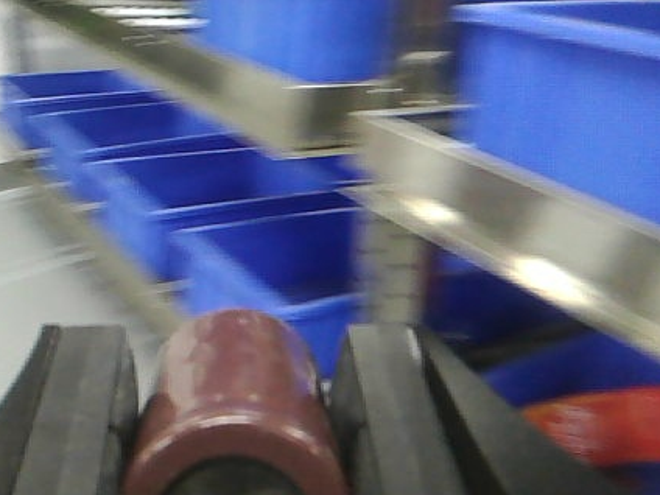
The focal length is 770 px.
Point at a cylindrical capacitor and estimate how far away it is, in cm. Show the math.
Location: (237, 469)
Edge pixels: (137, 440), (333, 440)
Apparent size = 333 − 137 = 196 px
Real size ≈ 2.2 cm
Distance from the camera = focal length × real size / apparent size = 770 × 2.2 / 196 = 8.6 cm
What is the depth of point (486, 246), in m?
0.775
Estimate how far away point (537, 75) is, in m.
0.703
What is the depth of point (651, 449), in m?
1.003
